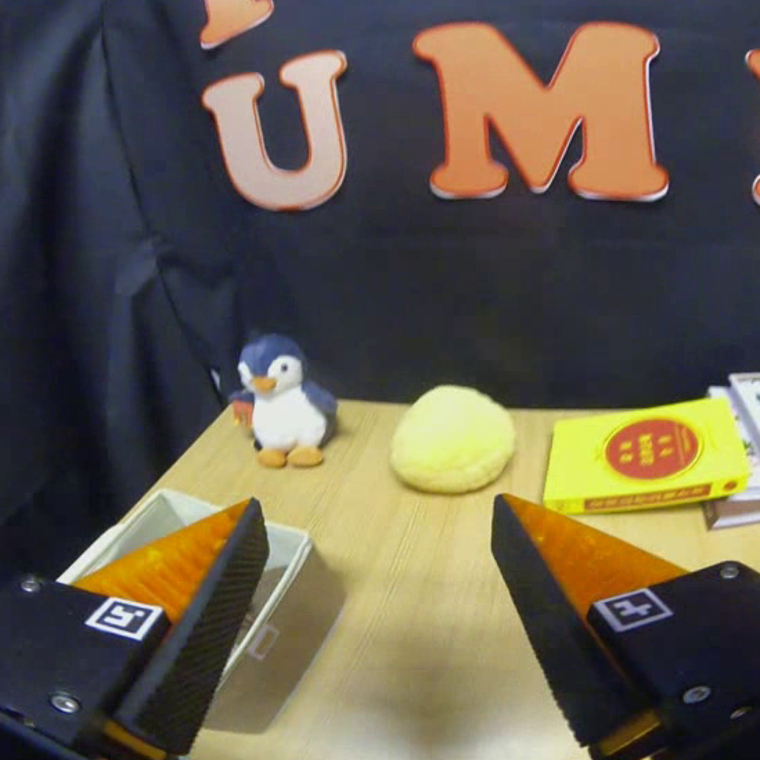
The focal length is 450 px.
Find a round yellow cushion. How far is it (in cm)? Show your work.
Pixel: (451, 439)
Edges: (391, 439), (515, 439)
Size in pixels = 515 - 391 = 124 px
Actual size ≈ 16.5 cm
Depth = focal length * actual size / size in pixels = 450 * 16.5 / 124 = 59.9 cm
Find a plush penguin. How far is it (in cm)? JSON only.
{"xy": [284, 399], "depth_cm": 66.0}
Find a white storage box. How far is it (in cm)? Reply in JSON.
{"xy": [290, 602], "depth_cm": 30.6}
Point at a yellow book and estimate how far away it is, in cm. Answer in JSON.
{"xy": [645, 456], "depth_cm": 49.1}
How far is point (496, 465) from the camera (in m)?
0.551
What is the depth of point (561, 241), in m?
0.647
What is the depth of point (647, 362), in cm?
66.3
